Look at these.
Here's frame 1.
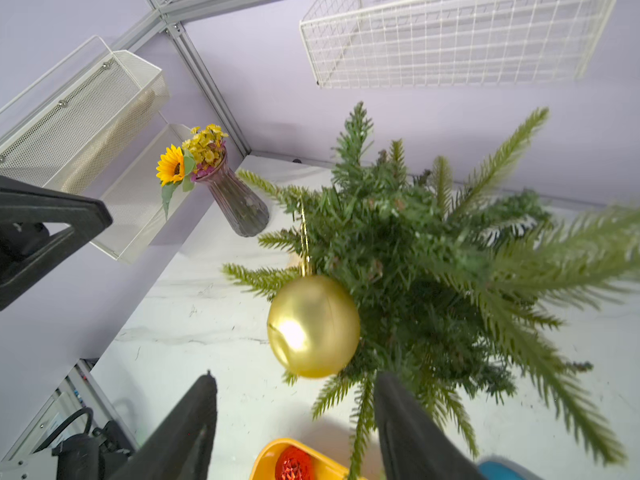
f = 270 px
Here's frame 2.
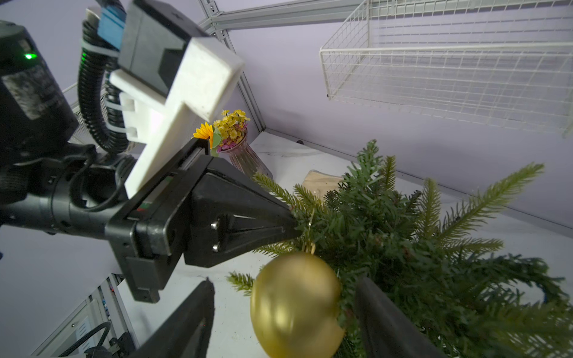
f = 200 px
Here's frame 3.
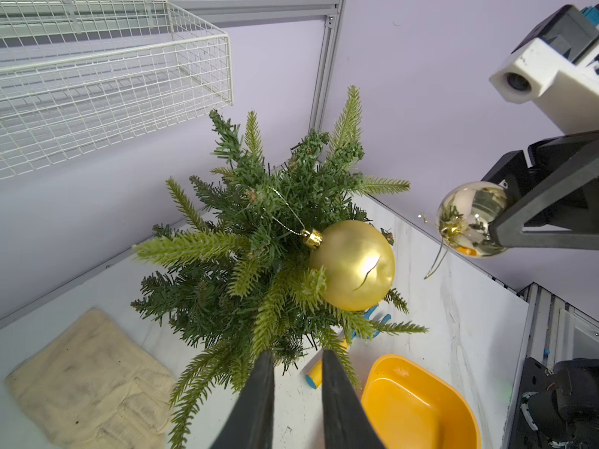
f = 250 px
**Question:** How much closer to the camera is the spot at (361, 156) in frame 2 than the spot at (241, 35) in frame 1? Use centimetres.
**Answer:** 41.3 centimeters

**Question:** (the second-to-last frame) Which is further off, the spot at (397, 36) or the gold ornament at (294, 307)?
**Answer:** the spot at (397, 36)

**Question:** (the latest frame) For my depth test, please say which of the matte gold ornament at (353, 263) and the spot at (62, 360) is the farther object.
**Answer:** the spot at (62, 360)

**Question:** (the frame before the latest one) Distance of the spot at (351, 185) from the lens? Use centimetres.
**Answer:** approx. 15.9 centimeters

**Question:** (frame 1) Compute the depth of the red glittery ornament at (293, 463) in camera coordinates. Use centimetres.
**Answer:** approx. 40.4 centimeters

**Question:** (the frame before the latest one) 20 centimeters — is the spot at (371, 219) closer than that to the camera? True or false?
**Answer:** true

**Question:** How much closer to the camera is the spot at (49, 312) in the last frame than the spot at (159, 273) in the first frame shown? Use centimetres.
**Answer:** 30.1 centimeters

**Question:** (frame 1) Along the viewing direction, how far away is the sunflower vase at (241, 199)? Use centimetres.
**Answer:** approx. 62.2 centimeters

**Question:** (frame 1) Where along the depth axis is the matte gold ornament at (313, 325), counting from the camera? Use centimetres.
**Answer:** approx. 15.1 centimeters

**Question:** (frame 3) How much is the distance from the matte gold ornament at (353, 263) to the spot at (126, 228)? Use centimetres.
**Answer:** approx. 55.6 centimeters

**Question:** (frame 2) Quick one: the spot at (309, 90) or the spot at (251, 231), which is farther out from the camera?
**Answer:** the spot at (309, 90)

